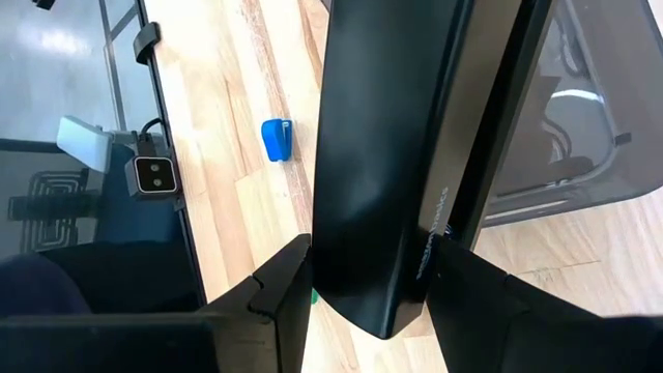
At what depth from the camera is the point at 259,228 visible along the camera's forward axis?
34.4 cm

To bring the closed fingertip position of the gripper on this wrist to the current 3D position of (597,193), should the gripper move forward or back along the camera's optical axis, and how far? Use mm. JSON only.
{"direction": "forward", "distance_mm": 27}

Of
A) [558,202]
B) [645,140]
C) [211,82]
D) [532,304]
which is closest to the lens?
[532,304]

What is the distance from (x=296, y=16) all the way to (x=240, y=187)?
0.179 m

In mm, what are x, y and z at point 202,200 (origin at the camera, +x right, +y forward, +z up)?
(-154, 394, -13)

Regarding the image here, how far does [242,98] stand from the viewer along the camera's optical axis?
1.162 feet

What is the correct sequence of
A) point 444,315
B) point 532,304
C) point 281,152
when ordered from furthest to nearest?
point 281,152 > point 444,315 > point 532,304

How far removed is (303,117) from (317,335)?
20.1 cm

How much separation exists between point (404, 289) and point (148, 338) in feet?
0.198

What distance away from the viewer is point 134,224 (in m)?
0.993

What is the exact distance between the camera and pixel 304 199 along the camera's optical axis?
0.312 meters

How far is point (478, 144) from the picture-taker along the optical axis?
0.091 metres

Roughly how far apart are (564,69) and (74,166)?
1.464m

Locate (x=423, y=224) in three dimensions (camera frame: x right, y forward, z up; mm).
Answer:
(20, 76, -8)

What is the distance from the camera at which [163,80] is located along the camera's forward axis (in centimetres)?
43.5

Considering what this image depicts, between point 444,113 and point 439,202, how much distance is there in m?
0.022

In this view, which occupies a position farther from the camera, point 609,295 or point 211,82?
point 211,82

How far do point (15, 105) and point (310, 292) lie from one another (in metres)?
3.927

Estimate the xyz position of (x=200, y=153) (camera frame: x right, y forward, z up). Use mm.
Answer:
(-157, 395, 42)

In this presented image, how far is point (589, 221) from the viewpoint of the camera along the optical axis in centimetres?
19.8

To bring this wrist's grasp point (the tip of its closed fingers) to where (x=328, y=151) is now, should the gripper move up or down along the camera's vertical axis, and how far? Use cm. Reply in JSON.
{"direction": "up", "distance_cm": 2.8}

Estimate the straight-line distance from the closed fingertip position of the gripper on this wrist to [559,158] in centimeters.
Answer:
16.4

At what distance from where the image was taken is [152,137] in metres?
0.429

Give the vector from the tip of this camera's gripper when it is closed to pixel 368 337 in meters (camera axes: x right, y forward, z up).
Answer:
(0.019, 0.169, -0.105)

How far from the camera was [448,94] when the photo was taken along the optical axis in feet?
0.208

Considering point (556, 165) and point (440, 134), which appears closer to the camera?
point (440, 134)

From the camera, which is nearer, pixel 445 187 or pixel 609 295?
pixel 445 187
